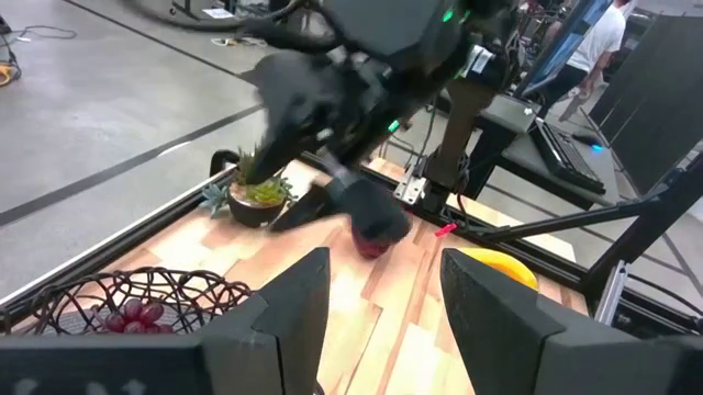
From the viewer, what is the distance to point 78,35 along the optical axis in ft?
9.922

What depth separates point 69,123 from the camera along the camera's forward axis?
205.9 cm

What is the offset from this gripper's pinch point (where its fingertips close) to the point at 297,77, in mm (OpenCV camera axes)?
(-46, -97, 115)

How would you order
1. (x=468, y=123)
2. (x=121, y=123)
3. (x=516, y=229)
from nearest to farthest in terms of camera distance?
1. (x=468, y=123)
2. (x=516, y=229)
3. (x=121, y=123)

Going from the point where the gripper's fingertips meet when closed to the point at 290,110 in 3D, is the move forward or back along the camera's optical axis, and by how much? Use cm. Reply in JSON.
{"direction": "forward", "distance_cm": 11.1}

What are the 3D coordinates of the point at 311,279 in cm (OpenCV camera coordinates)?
(-1.0, 1.8, 8.1)

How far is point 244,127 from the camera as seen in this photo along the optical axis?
256.3cm

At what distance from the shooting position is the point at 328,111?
0.227 m

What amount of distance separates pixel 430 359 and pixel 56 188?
6.295 feet

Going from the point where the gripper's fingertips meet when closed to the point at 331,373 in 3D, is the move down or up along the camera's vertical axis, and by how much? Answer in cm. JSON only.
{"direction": "down", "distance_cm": 20.1}

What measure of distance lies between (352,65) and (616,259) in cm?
70.2

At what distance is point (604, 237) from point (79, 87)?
3.770 meters

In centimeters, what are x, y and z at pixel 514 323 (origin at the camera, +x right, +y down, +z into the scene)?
(3.0, 2.3, 6.6)

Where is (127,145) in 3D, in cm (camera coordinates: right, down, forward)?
(-131.1, -32.2, 204.3)

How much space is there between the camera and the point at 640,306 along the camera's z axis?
2.303 feet

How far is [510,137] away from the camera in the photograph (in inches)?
42.49

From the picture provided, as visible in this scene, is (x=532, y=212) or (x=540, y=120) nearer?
(x=540, y=120)

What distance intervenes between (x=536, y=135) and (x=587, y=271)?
2.099 ft

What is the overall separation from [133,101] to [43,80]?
0.557 m

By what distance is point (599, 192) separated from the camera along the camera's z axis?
39.66 inches

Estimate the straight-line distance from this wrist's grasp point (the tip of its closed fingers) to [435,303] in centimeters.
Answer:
52.6

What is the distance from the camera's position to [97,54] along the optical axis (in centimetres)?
284.5

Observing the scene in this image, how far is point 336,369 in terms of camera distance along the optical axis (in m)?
0.458

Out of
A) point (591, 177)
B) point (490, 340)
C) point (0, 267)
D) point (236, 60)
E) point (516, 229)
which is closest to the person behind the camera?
point (490, 340)

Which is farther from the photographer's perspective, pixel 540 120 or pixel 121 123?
pixel 121 123

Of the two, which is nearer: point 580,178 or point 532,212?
point 580,178

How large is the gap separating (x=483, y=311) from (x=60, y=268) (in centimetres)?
55.6
